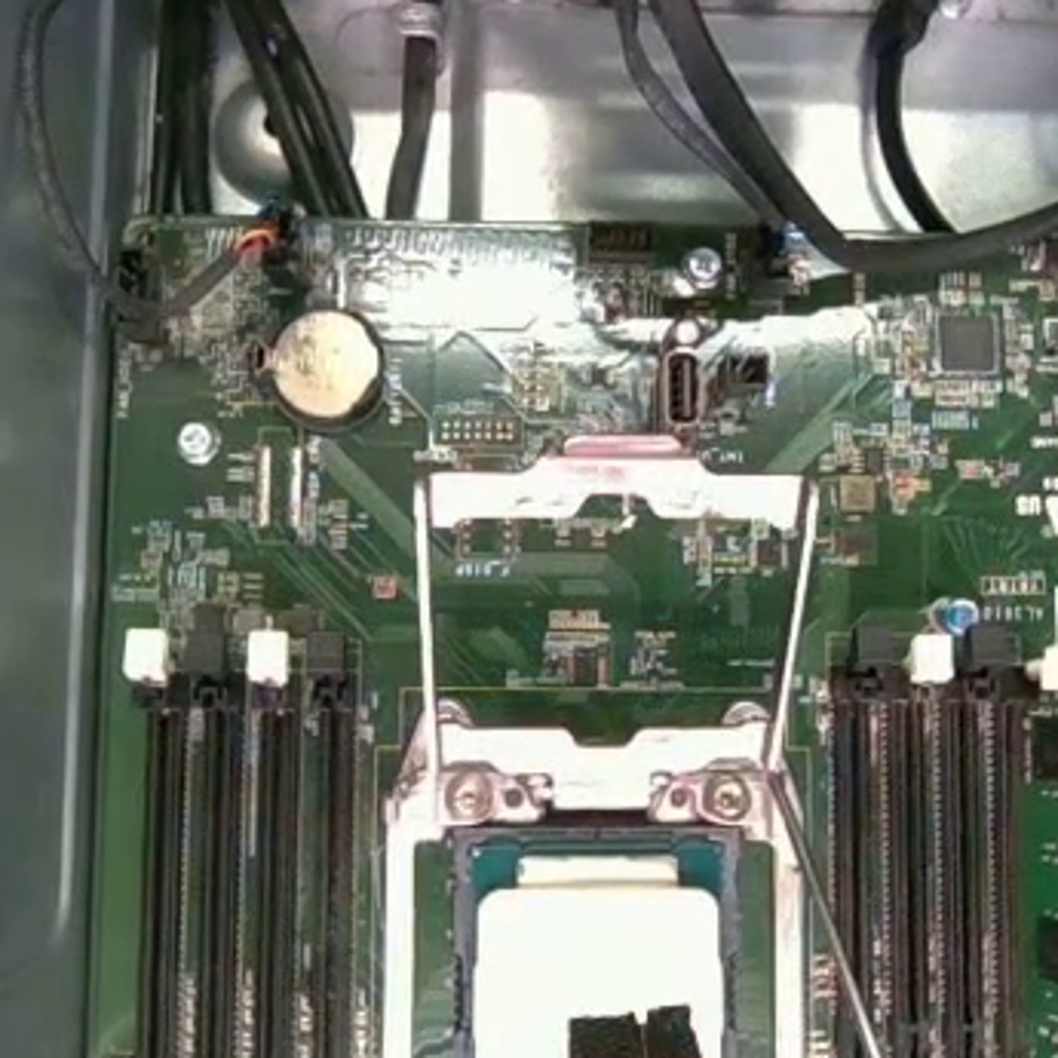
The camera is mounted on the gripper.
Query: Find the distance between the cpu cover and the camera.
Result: 8.9 inches.
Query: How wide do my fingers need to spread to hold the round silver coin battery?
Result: 0.9 inches.
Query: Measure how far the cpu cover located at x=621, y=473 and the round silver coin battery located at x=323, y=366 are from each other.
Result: 2.3 inches.
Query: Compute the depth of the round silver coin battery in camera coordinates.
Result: 8.8 inches.
